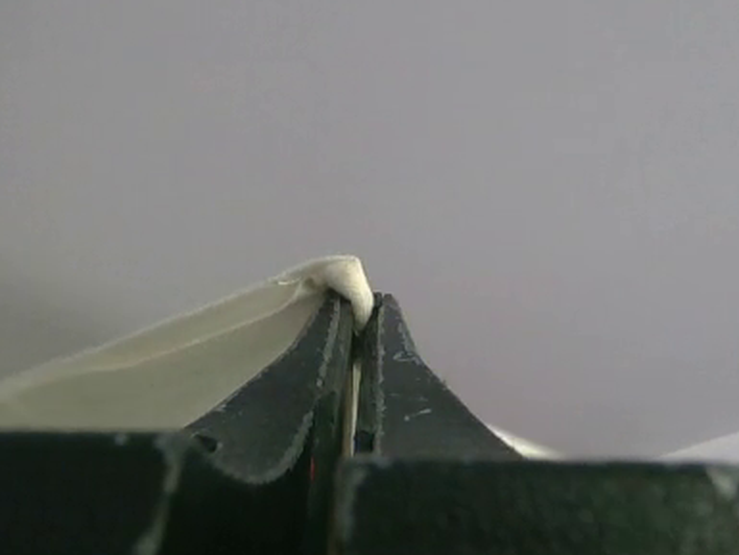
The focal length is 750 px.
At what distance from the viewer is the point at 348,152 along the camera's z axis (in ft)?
1.216

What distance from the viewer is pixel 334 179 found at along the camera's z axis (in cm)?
38.8

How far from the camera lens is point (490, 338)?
1.903 feet

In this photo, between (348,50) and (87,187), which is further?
(87,187)

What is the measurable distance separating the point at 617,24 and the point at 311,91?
0.139m

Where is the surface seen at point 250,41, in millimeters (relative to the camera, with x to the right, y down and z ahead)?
(-49, -97, 303)

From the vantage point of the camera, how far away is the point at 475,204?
0.423m

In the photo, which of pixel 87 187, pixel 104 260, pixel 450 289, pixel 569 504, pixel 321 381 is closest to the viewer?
pixel 569 504

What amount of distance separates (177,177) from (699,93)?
0.266m

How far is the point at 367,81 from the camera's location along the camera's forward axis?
1.087 feet

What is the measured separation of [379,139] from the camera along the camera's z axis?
0.365 m

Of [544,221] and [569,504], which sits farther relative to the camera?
[544,221]

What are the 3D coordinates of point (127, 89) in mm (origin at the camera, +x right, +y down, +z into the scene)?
(-103, -81, 319)

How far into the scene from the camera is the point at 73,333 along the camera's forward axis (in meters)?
0.493

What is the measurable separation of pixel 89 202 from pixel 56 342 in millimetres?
156

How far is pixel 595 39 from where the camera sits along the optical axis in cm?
32.7

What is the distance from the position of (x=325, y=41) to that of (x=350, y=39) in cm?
1.1

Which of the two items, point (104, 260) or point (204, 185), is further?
point (104, 260)

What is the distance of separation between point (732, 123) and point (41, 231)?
14.66 inches

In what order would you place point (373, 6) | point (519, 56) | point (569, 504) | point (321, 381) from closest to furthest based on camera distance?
point (569, 504) → point (321, 381) → point (373, 6) → point (519, 56)

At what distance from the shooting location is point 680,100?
1.217ft

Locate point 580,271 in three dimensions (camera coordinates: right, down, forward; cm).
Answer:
(14.4, -0.4, 50.7)

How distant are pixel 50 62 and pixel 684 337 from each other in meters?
0.530
